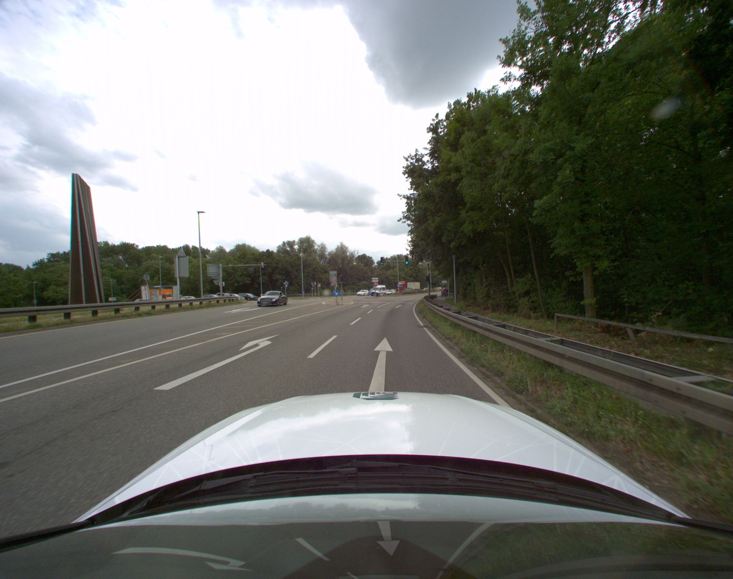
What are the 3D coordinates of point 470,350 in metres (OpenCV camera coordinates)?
(2.24, 1.39, 6.22)

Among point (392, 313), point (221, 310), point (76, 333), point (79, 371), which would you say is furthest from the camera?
point (221, 310)

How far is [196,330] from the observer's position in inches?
410

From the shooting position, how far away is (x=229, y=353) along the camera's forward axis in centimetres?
637

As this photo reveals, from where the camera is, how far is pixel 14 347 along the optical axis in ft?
23.5

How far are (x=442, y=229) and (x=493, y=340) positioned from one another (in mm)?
9030

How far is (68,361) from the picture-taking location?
568 cm

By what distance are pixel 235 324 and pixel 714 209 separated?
16.1 m

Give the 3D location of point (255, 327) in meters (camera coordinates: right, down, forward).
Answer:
(-4.64, 1.57, 10.98)

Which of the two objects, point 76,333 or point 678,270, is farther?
point 76,333

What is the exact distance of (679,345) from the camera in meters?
5.13

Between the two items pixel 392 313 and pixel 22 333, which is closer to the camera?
pixel 22 333

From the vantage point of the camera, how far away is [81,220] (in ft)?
82.0

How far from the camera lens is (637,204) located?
8.17 metres

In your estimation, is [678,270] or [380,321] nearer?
[678,270]

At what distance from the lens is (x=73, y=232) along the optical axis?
24.7 m

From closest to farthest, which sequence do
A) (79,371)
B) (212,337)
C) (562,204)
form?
(79,371)
(562,204)
(212,337)

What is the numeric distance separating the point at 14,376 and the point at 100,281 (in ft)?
102

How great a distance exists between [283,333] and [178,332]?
3.90 metres

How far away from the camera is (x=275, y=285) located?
7700cm

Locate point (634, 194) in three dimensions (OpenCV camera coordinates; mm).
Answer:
(7789, -2730, 8118)

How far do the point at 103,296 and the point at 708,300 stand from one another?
4131 centimetres

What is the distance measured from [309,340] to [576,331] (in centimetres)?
750
